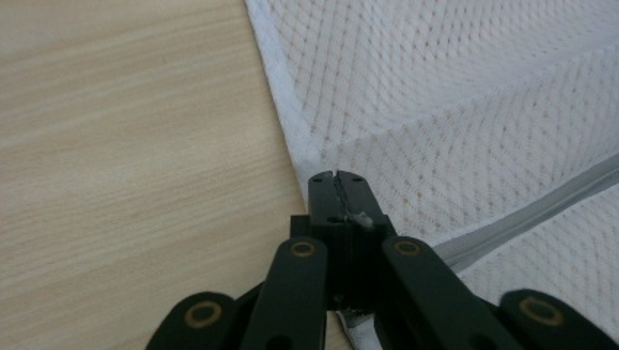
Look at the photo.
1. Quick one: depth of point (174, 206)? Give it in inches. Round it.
About 5 in.
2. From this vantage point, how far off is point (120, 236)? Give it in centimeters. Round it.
About 12 cm.
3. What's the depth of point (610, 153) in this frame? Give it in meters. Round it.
About 0.16 m.
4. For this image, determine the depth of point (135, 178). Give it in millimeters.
About 122 mm.
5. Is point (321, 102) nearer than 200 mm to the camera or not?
Yes.
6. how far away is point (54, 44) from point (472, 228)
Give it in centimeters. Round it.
About 19 cm.
